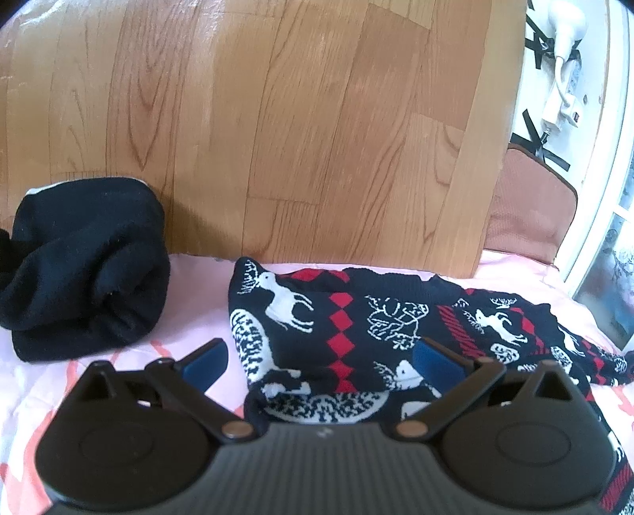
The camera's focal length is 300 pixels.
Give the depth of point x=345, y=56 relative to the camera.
25.5 cm

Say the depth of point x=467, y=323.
29.4 cm

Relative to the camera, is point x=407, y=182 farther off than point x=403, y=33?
yes

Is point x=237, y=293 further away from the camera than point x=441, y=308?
no

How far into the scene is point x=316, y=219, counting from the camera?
35.4 cm

